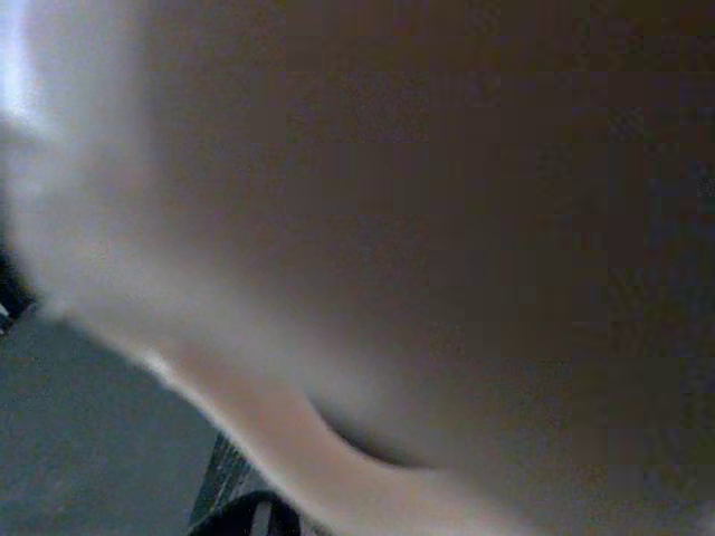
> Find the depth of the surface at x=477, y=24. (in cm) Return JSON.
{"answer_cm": 8.1}
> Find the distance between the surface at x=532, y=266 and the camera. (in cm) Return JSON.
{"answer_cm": 8.6}
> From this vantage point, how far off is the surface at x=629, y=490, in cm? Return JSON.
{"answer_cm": 8.3}
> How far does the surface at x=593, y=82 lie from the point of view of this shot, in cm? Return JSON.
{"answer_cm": 7.6}
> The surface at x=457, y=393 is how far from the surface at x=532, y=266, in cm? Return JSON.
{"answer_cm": 2.9}
